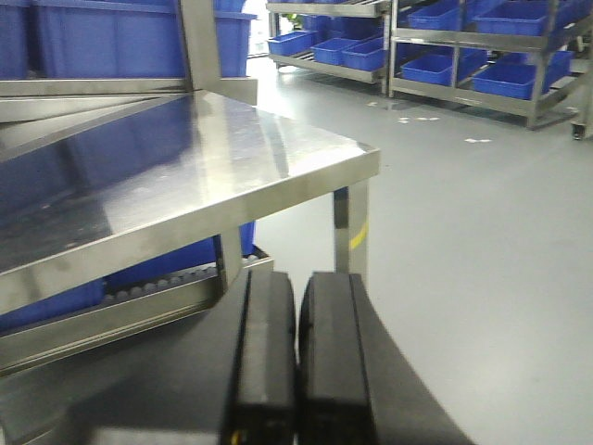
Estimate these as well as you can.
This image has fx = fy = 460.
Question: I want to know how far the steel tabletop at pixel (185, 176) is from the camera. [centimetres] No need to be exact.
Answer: 54 cm

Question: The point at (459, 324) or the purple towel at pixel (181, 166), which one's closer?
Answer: I can't see the purple towel here.

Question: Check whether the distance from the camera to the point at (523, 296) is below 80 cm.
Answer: no

